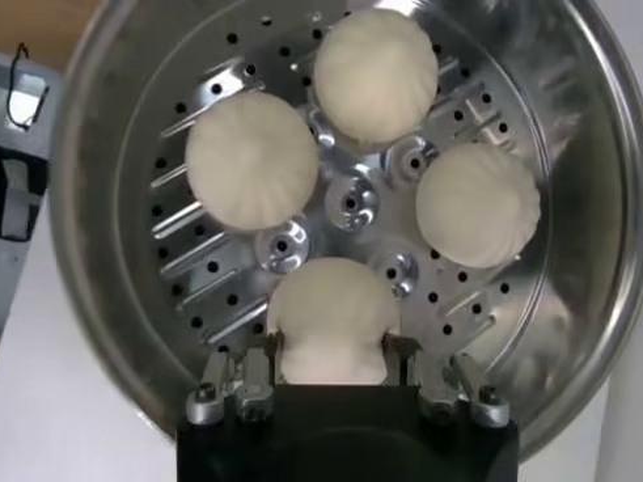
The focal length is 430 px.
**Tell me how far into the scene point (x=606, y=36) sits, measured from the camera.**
Roughly 8.8 in.

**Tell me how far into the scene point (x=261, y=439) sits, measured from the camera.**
Roughly 5.4 in.

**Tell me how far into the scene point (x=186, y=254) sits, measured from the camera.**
Roughly 9.9 in.

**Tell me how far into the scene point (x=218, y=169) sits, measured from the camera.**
Roughly 8.6 in.

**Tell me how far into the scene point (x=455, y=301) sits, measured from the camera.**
Roughly 11.1 in.

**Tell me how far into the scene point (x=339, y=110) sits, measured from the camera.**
Roughly 10.0 in.

